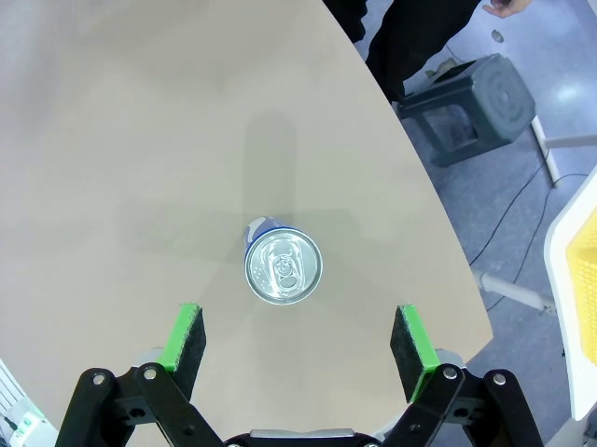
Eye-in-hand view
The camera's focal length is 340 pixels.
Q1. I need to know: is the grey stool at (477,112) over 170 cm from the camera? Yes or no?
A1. no

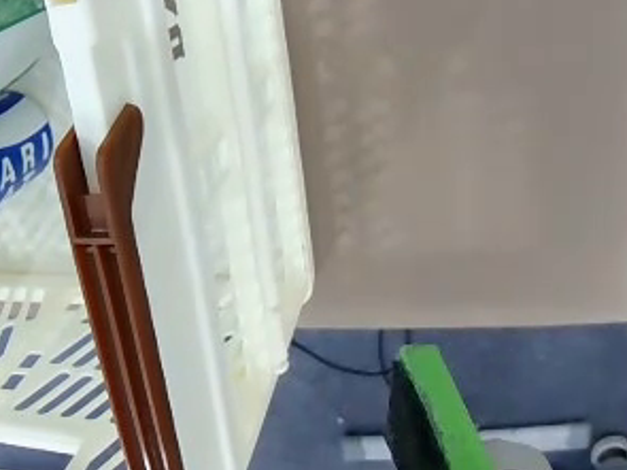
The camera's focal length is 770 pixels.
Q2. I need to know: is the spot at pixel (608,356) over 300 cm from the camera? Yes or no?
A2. no

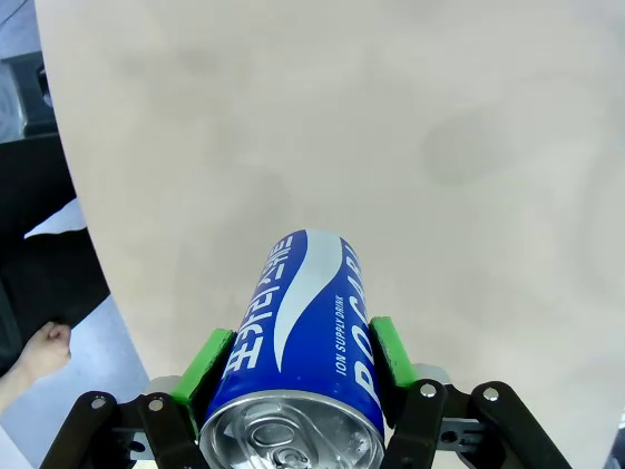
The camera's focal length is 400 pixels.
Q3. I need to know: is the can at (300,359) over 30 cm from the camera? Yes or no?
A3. no

